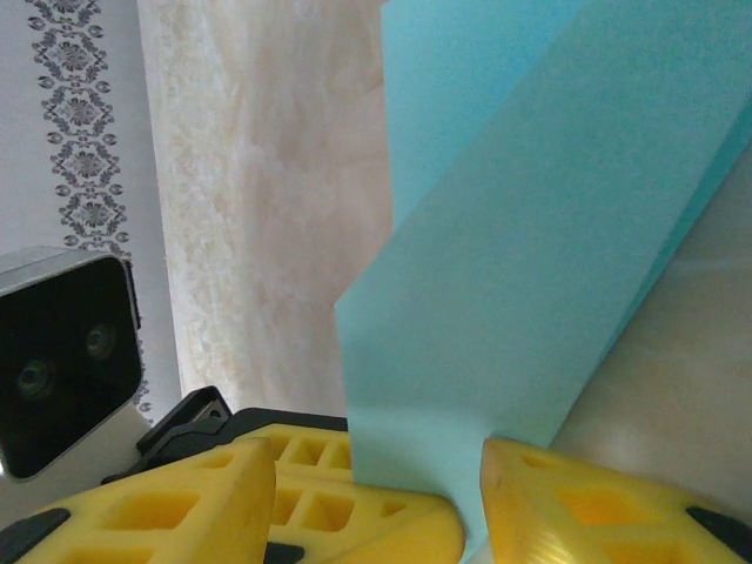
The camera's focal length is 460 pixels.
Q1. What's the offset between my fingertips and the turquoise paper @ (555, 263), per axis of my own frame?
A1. right by 3.0 cm, up by 4.2 cm, forward by 0.3 cm

